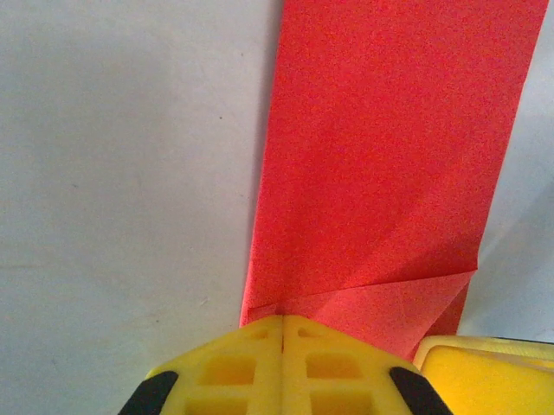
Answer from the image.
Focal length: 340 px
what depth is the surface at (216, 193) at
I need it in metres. Roughly 0.075 m.
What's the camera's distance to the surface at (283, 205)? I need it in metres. Approximately 0.083 m.
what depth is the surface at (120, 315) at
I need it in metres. The camera is 0.072 m from the surface at (120, 315).
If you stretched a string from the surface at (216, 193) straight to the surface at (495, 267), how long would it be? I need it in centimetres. Looks like 12.5 cm.
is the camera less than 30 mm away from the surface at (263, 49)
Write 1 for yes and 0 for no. 0
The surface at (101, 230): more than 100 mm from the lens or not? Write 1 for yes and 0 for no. 0
